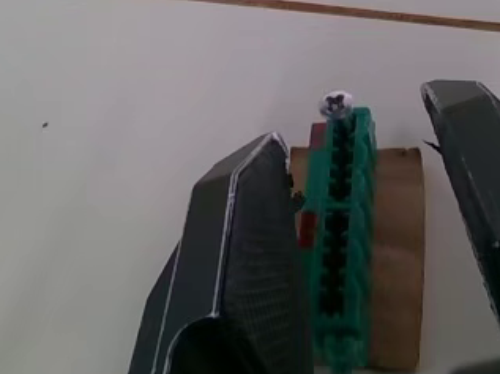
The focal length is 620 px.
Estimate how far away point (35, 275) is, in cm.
13.0
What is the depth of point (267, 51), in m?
0.150
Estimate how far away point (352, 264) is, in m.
0.101
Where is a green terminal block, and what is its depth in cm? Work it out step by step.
Position in the image: (336, 228)
Edge pixels: (332, 371), (341, 119)
Apparent span = √((341 − 332)² + (371 − 119)²) = 252 px
Actual span ≈ 4.6 cm
Depth = focal length × actual span / apparent span = 620 × 4.6 / 252 = 11.3 cm
